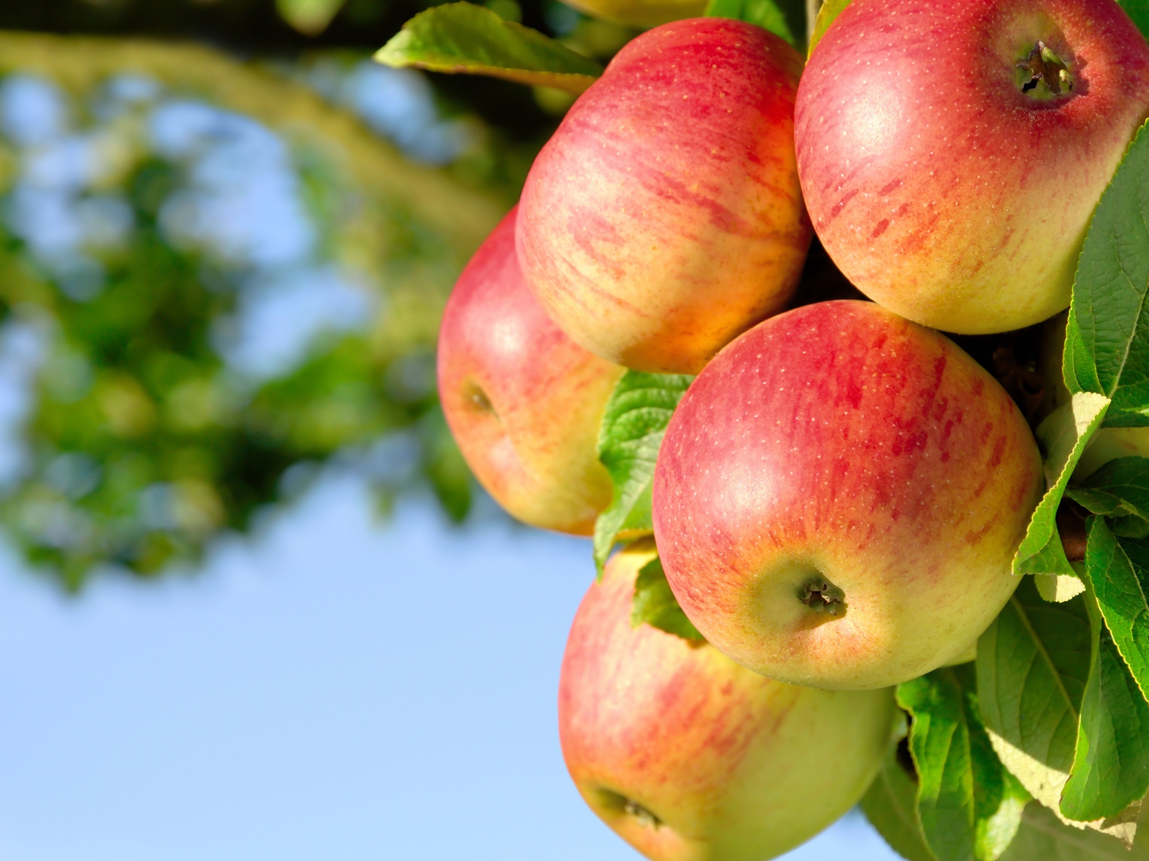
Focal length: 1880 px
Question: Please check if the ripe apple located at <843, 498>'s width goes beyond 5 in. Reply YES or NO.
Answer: NO

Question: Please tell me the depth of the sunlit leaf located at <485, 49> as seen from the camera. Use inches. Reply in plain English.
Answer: Maybe 16.0 in.

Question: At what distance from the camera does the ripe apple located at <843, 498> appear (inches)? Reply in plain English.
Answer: 13.3 in from the camera.

